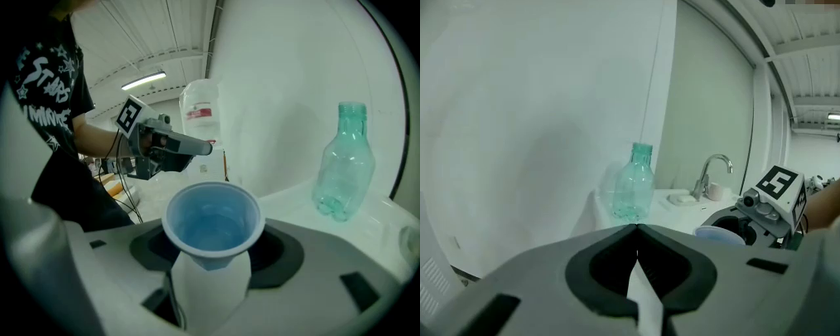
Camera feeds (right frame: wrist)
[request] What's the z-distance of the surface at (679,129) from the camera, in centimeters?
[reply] 73.4 cm.
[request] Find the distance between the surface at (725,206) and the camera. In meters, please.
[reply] 0.618 m.
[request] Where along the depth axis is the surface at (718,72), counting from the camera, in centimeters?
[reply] 79.6 cm.
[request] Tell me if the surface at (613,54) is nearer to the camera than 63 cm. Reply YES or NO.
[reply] YES.
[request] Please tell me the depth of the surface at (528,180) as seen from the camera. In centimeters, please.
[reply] 38.9 cm.
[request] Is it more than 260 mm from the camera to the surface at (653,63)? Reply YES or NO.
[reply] YES.
